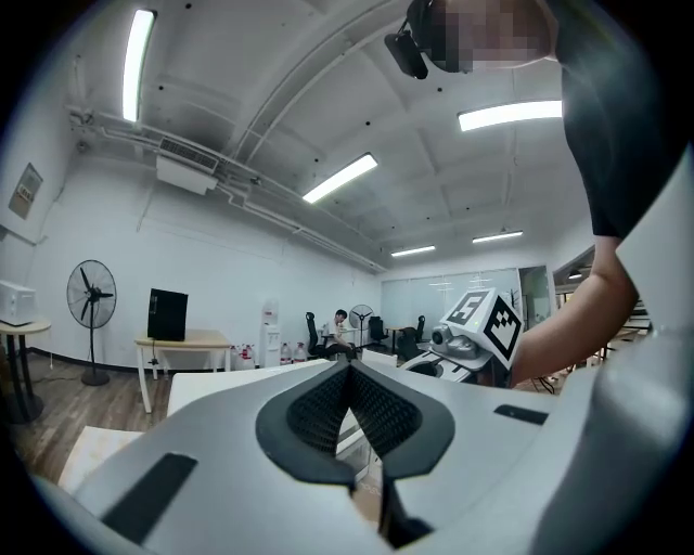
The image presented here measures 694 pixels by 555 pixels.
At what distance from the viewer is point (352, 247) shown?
4.608 meters

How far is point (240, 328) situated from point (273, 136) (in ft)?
10.508

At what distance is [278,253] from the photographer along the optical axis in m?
3.190

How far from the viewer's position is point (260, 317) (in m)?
2.796

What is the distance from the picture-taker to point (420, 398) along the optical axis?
0.062m

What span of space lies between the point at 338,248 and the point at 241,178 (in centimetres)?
261.3

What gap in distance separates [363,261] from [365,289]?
0.956 meters

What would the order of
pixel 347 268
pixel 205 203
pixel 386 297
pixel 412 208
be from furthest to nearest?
pixel 386 297 > pixel 347 268 > pixel 412 208 > pixel 205 203

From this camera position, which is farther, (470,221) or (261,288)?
(470,221)

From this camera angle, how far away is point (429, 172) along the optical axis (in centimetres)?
258.5

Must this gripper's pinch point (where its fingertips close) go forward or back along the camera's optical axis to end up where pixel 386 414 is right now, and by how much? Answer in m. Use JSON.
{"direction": "back", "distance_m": 0.039}

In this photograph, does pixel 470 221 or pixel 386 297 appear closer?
pixel 470 221

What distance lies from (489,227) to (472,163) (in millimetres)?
2601

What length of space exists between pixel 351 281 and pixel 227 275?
127.48 inches

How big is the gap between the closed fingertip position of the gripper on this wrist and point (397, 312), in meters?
5.437

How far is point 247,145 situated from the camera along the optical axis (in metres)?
1.897

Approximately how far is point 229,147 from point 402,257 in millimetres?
5554

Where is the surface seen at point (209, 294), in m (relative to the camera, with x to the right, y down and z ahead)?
(-2.190, 0.250, 2.174)

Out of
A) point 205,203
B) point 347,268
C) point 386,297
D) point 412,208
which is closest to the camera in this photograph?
point 205,203

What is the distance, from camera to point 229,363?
151.4 centimetres

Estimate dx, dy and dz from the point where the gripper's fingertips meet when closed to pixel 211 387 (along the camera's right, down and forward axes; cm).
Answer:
(-25.9, 15.1, 11.0)

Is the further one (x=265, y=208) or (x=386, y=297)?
(x=386, y=297)

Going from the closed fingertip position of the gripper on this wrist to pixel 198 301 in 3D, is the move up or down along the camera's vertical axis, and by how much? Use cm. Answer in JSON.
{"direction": "down", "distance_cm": 30.9}

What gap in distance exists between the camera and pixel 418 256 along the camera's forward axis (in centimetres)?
530.7

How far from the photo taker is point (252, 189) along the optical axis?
2.470 metres

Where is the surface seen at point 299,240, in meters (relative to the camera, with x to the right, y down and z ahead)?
(-1.070, -0.890, 3.625)

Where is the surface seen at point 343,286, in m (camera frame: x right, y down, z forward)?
(-0.089, 0.223, 4.516)
